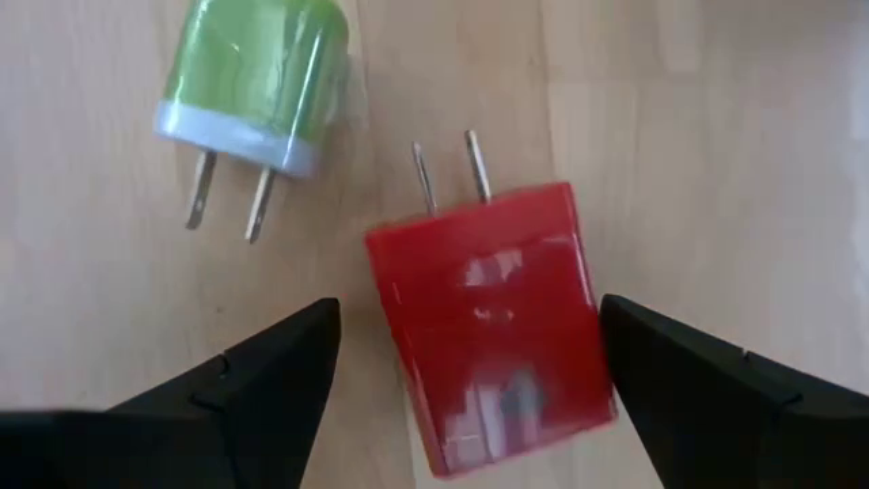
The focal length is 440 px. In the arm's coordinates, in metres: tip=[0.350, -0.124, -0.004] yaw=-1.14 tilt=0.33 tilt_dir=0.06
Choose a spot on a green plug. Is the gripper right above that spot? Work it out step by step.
Green plug: at (249, 103)
Where the gripper would land: (475, 316)
Error right in the picture ≈ -0.047 m
Error up in the picture ≈ 0.045 m
Picture right, in the arm's axes = (cos(yaw), sin(yaw)) = (cos(-1.14), sin(-1.14)) = (0.418, -0.909)
Picture up, in the arm's axes = (-sin(yaw), cos(yaw)) = (0.909, 0.418)
Move = error right · picture right + error up · picture up = -0.047 · (0.418, -0.909) + 0.045 · (0.909, 0.418) = (0.021, 0.062) m
New position = tip + move = (0.350, -0.124) + (0.021, 0.062) = (0.371, -0.062) m
Length of the move = √(0.021² + 0.062²) = 0.065 m
Lined up (within 0.02 m)? 0.065 ≥ 0.02, so no
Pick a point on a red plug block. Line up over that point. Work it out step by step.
Red plug block: at (481, 273)
Where the gripper would land: (475, 316)
Error right in the picture ≈ -0.003 m
Error up in the picture ≈ 0.013 m
Picture right, in the arm's axes = (cos(yaw), sin(yaw)) = (cos(-1.14), sin(-1.14)) = (0.418, -0.909)
Picture up, in the arm's axes = (-sin(yaw), cos(yaw)) = (0.909, 0.418)
Move = error right · picture right + error up · picture up = -0.003 · (0.418, -0.909) + 0.013 · (0.909, 0.418) = (0.011, 0.008) m
New position = tip + move = (0.350, -0.124) + (0.011, 0.008) = (0.361, -0.116) m
Length of the move = √(0.011² + 0.008²) = 0.014 m
Lined up before the move (within 0.02 m)? 0.014 < 0.02, so yes
